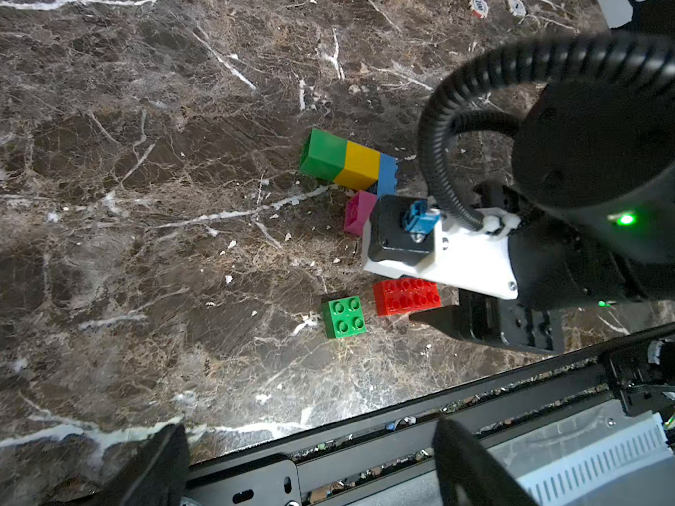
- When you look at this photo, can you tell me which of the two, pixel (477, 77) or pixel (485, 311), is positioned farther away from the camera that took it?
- pixel (485, 311)
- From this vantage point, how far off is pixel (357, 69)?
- 0.416 metres
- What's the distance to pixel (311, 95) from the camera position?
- 0.379 metres
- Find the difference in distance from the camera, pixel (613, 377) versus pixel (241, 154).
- 0.122 metres
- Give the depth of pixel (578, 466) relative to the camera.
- 0.396 metres
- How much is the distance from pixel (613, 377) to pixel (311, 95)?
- 0.486 metres
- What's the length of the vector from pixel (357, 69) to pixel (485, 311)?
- 0.322 metres
